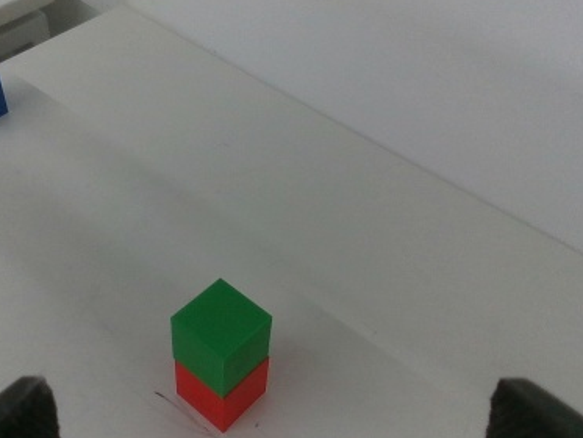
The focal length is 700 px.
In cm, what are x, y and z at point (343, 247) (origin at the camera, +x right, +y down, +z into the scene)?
(4.9, 2.7, 67.5)

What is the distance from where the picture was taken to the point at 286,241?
673mm

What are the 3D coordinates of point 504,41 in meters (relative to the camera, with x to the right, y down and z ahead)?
(0.183, -0.153, 0.637)

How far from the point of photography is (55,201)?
68.0 cm

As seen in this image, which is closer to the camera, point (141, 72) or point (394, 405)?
point (394, 405)

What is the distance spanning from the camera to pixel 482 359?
23.71 inches

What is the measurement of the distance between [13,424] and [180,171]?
643 millimetres

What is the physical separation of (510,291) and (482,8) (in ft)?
0.820

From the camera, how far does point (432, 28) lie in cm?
67.4

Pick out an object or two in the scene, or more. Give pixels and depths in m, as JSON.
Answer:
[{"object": "red cube", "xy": [230, 401], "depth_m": 0.507}, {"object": "green cube", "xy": [219, 330], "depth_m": 0.466}]

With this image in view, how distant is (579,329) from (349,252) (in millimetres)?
206

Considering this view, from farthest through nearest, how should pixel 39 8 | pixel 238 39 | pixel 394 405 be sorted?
pixel 39 8, pixel 238 39, pixel 394 405

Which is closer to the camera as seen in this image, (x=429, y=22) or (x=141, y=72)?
(x=429, y=22)

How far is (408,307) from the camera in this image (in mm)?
632

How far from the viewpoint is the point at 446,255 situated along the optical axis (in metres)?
0.680

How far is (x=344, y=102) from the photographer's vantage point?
2.591 feet

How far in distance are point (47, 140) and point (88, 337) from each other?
26.5 cm

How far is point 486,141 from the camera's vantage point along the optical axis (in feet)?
2.306
